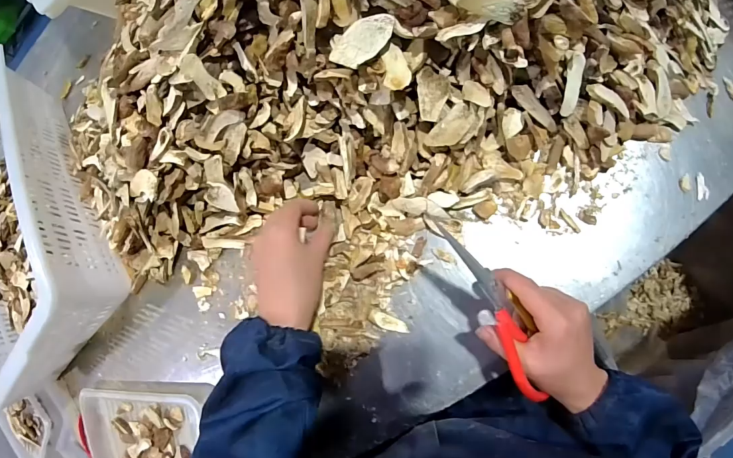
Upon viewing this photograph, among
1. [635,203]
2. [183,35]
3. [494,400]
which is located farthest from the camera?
[494,400]

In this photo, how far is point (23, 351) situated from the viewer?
0.325 meters

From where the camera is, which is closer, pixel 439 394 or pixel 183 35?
pixel 183 35

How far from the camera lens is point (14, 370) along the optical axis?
32.8cm

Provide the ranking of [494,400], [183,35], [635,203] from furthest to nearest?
[494,400] → [635,203] → [183,35]

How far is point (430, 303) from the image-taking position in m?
0.412

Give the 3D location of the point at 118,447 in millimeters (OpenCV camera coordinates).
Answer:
(-391, 330, 496)

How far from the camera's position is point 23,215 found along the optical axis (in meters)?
0.333

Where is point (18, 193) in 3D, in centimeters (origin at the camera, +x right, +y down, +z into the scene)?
(-38.0, -5.9, 33.8)

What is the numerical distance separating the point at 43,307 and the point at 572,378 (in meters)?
0.501

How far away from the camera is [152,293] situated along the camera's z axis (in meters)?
0.502

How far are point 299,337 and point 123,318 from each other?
0.345 m

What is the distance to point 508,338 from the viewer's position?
31.3 cm

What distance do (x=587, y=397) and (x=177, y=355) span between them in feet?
1.562

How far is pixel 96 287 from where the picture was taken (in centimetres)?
43.4

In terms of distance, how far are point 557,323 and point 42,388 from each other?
2.597 feet

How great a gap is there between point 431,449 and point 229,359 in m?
0.193

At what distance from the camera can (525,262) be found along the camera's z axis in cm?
39.6

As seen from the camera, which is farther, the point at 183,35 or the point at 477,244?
the point at 477,244

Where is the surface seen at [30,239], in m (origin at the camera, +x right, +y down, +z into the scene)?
(-0.346, -0.006, 0.325)

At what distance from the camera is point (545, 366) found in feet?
0.997

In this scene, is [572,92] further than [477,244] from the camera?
No

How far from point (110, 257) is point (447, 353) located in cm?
45.8
